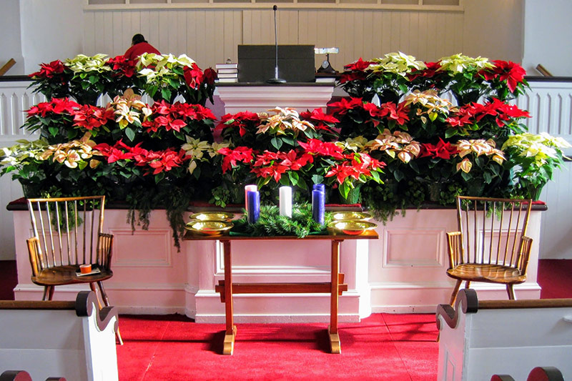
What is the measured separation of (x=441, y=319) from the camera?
1901mm

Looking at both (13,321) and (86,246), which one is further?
(86,246)

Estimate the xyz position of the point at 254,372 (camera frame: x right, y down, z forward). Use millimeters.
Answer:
(-172, 984, 2576)

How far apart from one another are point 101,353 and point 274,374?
1083 millimetres

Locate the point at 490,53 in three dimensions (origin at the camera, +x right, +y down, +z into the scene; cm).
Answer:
(276, -185, 643)

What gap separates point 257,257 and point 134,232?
867mm

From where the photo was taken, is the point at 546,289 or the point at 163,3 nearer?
the point at 546,289

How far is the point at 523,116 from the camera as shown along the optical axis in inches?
122

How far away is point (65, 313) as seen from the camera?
5.20 feet

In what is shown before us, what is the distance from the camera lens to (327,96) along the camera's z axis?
324 cm

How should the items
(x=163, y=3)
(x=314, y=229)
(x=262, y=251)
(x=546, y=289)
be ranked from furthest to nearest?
(x=163, y=3) > (x=546, y=289) > (x=262, y=251) > (x=314, y=229)

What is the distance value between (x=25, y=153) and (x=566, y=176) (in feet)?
15.9

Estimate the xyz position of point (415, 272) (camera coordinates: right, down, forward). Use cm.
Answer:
(91, 58, 334)

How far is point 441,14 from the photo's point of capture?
7273mm

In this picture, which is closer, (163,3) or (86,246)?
(86,246)

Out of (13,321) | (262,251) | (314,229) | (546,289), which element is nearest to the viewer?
(13,321)

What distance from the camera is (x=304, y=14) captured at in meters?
7.25

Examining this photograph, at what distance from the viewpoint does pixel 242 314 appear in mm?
3203

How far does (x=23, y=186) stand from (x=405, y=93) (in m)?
2.68

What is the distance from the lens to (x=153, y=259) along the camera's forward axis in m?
3.33

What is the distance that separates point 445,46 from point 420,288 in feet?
17.0

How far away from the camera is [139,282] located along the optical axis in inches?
131

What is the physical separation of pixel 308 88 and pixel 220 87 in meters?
0.59
